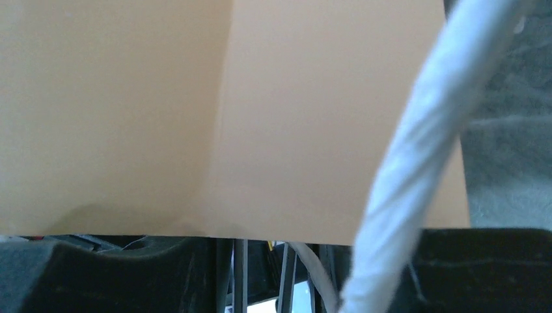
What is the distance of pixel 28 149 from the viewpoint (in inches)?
2.92

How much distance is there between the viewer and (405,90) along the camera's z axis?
0.239 ft

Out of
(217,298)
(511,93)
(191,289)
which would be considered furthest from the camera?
(511,93)

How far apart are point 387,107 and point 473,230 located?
0.145ft

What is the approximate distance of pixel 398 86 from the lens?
0.240 ft

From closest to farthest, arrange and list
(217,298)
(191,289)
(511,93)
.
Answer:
1. (191,289)
2. (217,298)
3. (511,93)

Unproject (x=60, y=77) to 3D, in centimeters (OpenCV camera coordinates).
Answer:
(-6.0, -2.1, 7.6)

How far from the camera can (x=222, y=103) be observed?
7.5cm

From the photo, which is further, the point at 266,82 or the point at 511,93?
the point at 511,93

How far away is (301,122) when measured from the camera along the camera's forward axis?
0.241ft

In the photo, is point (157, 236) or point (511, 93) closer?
point (157, 236)

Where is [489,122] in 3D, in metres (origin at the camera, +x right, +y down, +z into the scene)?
(0.102, -0.016, 0.137)

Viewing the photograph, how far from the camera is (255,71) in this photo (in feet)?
0.247

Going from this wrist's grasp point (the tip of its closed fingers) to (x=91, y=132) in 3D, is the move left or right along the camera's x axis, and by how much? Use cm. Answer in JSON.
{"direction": "left", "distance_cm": 4.5}

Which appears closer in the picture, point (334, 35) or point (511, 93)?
point (334, 35)

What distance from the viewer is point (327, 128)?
73 mm

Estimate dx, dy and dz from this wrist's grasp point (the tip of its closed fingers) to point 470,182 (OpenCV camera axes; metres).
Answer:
(0.110, -0.004, 0.004)

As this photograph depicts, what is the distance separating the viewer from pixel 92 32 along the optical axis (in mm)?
77

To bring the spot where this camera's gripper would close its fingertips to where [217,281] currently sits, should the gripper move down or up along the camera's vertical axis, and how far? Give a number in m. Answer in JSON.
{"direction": "down", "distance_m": 0.021}

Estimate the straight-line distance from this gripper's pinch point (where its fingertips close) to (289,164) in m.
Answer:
0.079

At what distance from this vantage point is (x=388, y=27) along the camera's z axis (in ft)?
0.242

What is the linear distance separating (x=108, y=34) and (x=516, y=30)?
153mm

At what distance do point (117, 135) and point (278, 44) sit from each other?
0.049 metres

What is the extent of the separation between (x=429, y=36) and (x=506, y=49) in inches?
3.13

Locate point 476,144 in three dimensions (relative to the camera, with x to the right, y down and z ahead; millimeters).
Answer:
(102, -6, 145)

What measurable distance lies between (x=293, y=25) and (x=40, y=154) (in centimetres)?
7.6

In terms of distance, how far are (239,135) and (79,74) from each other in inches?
1.87
